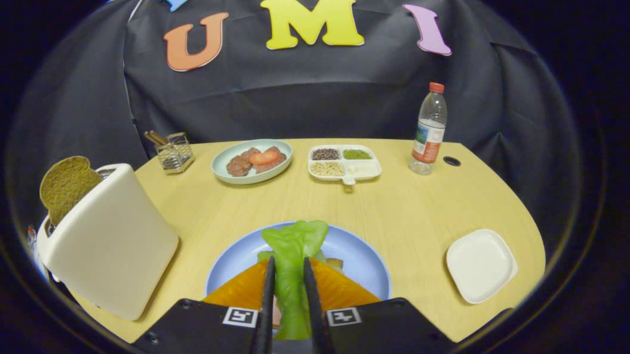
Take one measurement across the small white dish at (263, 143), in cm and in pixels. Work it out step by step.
Physical span ≈ 20.6 cm
Edge pixels: (212, 169), (292, 153)
Span in the image = sqrt((292 - 212)^2 + (169 - 153)^2) = 82 px
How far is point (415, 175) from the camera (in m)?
0.382
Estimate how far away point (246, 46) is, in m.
0.543
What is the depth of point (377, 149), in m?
0.518
